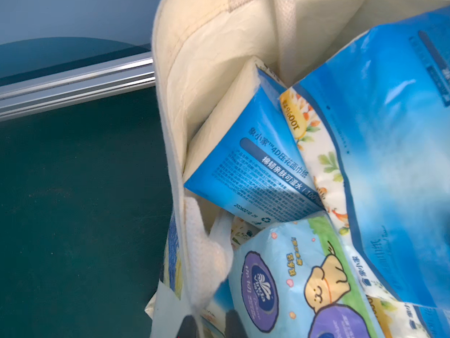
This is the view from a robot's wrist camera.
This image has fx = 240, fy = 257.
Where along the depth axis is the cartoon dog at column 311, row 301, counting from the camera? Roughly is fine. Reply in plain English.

The z-distance from the camera to the cartoon dog at column 311, row 301 is 13 cm.

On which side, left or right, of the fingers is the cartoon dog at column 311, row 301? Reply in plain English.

To reach the cartoon dog at column 311, row 301, the hand has to go right.

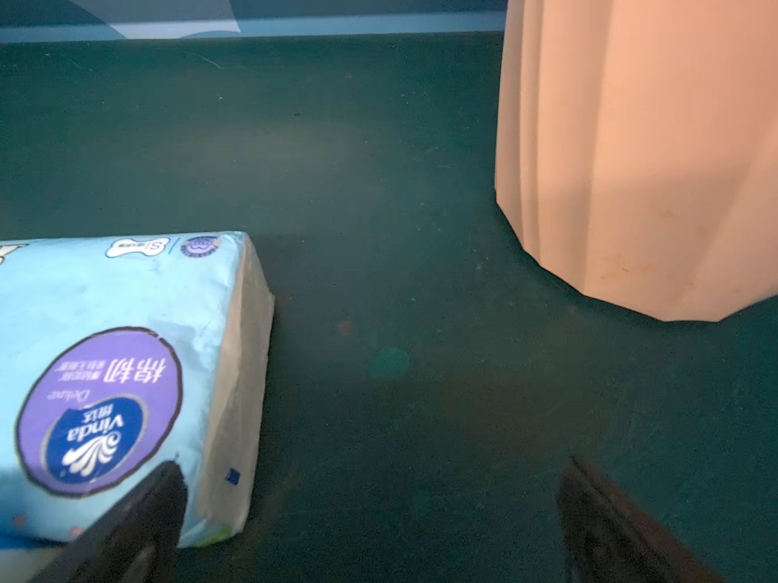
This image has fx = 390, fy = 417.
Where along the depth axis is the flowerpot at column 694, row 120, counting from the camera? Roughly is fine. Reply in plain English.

The z-distance from the camera to the flowerpot at column 694, row 120 is 11 cm.

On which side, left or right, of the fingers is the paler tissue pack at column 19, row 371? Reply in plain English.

To reach the paler tissue pack at column 19, row 371, the hand has to go left.

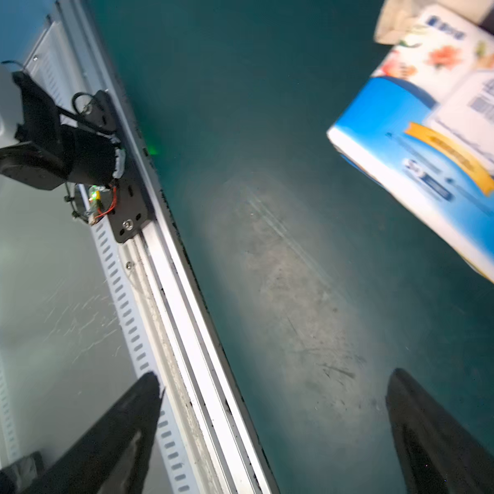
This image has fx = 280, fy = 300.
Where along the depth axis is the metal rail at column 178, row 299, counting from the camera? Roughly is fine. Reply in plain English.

The z-distance from the camera to the metal rail at column 178, row 299 is 33 cm.

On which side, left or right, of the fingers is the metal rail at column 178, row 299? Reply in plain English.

To reach the metal rail at column 178, row 299, the hand has to go left.

